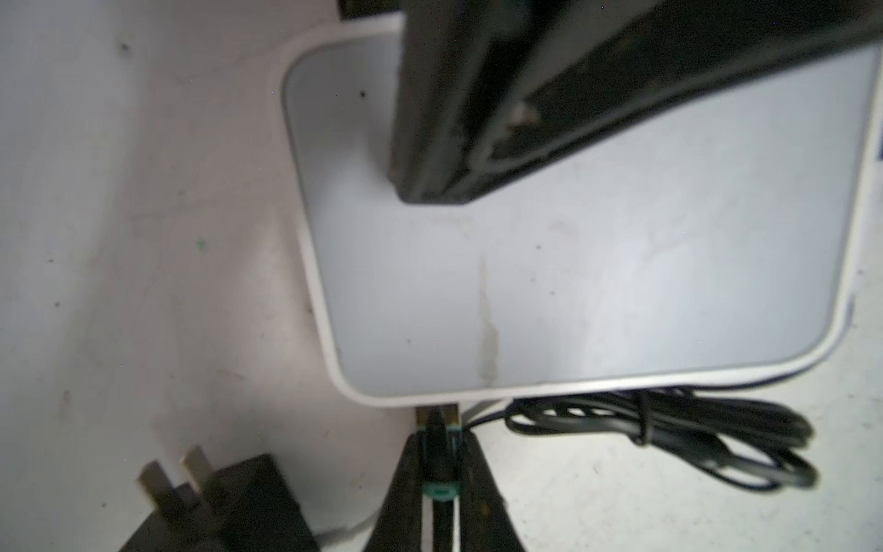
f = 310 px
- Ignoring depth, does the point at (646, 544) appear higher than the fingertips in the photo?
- No.
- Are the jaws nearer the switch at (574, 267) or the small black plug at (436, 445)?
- It's the small black plug that's closer.
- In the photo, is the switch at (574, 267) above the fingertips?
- Yes.
